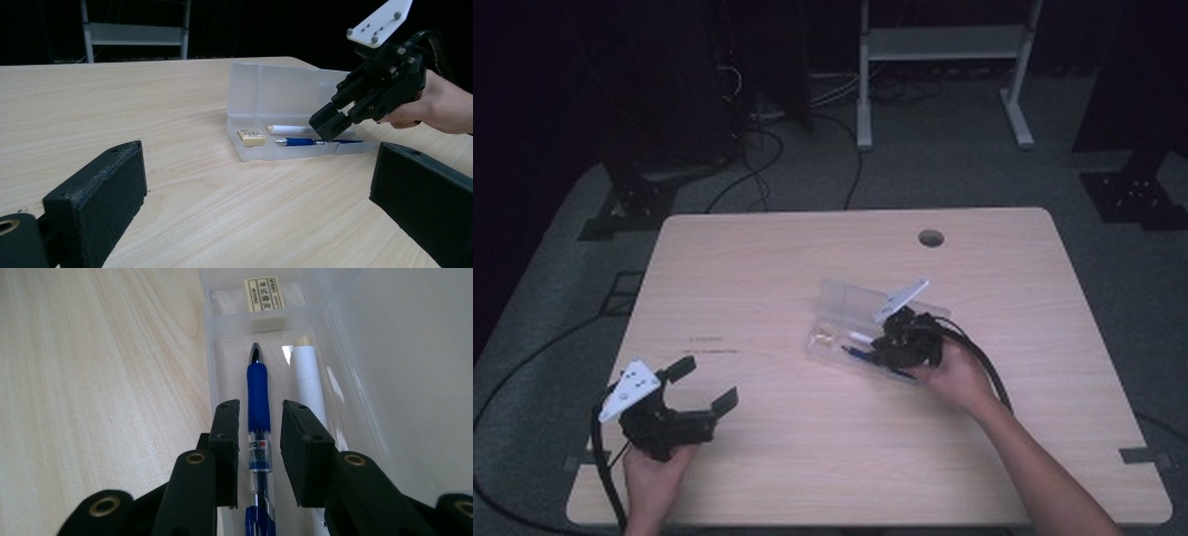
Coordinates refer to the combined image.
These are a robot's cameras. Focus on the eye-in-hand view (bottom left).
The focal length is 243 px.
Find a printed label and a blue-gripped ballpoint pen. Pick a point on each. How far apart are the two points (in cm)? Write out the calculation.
Printed label: at (265, 293), depth ≈ 15.1 cm
Blue-gripped ballpoint pen: at (257, 393), depth ≈ 12.9 cm
Difference across the image ≈ 6.4 cm
Depth difference = 15.1 - 12.9 = 2.2 cm
Straight-line distance = sqrt(difference across the image^2 + depth difference^2) = sqrt(6.4^2 + 2.2^2) = 6.8 cm
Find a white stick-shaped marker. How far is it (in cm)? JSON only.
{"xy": [311, 377], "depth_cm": 13.0}
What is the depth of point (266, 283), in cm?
15.4
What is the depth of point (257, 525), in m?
0.106
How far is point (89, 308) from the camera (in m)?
0.171
